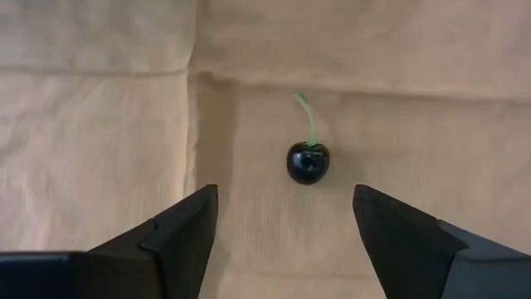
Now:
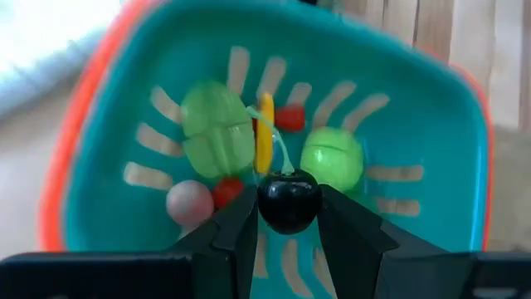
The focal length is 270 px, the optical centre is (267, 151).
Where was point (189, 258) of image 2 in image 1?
on the gripper
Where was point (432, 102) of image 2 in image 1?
out of view
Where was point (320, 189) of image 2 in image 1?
on the gripper
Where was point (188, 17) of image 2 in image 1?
out of view
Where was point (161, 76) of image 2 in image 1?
out of view
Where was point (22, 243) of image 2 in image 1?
out of view
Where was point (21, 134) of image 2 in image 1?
out of view
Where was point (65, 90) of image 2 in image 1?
out of view
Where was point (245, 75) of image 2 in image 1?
out of view
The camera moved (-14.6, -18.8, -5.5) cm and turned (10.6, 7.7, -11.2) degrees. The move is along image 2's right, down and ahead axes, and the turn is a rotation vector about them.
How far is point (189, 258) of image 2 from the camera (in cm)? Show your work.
Same point in image 1: it moves with the camera, so can't triangulate
Estimated depth ≈ 3.5 cm
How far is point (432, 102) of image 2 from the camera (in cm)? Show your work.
Same point in image 1: out of view, so can't triangulate
Estimated depth ≈ 17.5 cm
